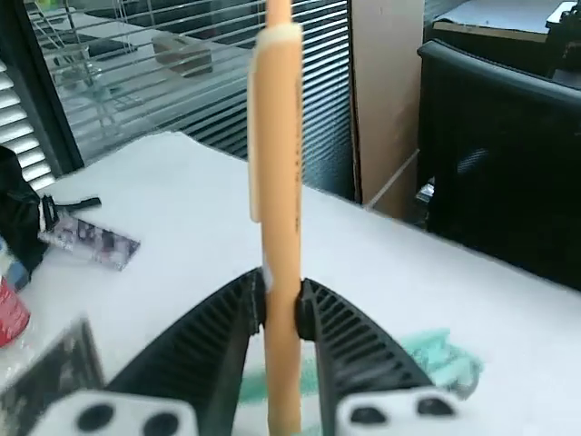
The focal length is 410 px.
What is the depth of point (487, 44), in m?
1.21
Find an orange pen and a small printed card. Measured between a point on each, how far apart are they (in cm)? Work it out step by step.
Orange pen: at (275, 74), depth ~ 10.8 cm
Small printed card: at (89, 241), depth ~ 48.9 cm
Gap in the image plane ~ 25.1 cm
Depth gap = 48.9 - 10.8 = 38.1 cm
Distance = sqrt(gap in the image plane**2 + depth gap**2) = sqrt(25.1**2 + 38.1**2) = 45.6 cm
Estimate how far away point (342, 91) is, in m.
1.12
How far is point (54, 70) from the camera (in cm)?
60.1
